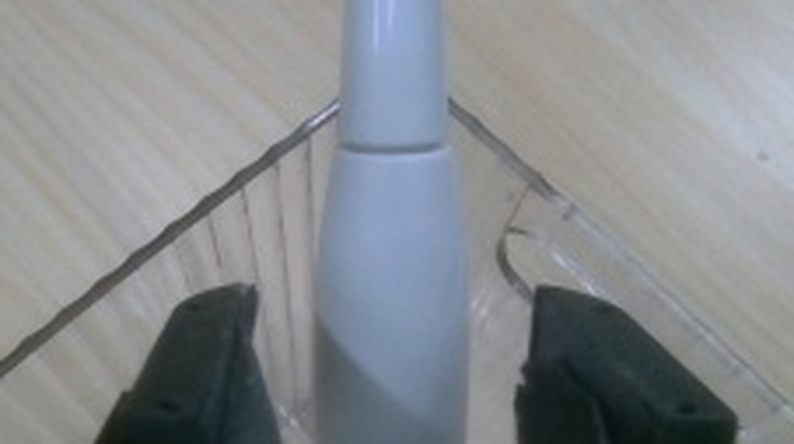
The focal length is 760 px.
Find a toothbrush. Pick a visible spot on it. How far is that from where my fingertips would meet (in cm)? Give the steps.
Where the fingertips would meet: at (380, 337), depth ≈ 11.2 cm
Toothbrush: at (390, 249), depth ≈ 8.8 cm
Ahead = object depth - fingertip depth = 8.8 - 11.2 = -2.4 cm
Right of the fingertips ≈ -0.1 cm
Down from the fingertips ≈ -1.2 cm
Total distance = sqrt(ahead^2 + right^2 + down^2) = sqrt((-2.4)^2 + (-0.1)^2 + (-1.2)^2) = 2.7 cm
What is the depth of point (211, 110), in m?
0.245
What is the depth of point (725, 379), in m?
0.214
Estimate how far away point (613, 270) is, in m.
0.229
